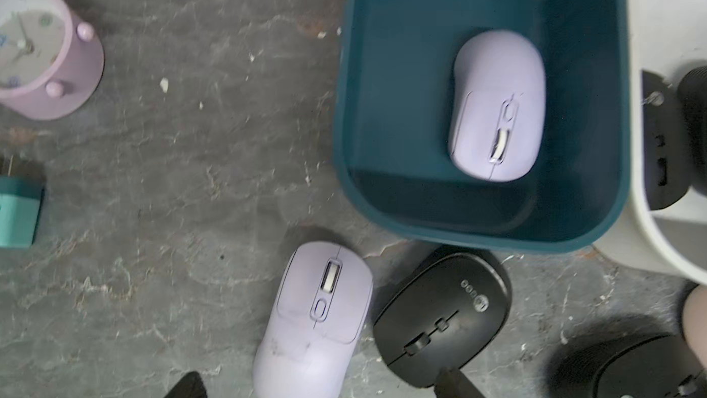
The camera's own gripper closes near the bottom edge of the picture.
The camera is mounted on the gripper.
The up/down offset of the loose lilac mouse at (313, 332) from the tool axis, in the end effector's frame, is 0.066 metres down.
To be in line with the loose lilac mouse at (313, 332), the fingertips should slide 0.005 metres left.
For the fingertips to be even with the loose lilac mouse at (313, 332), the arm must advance 0.085 metres.
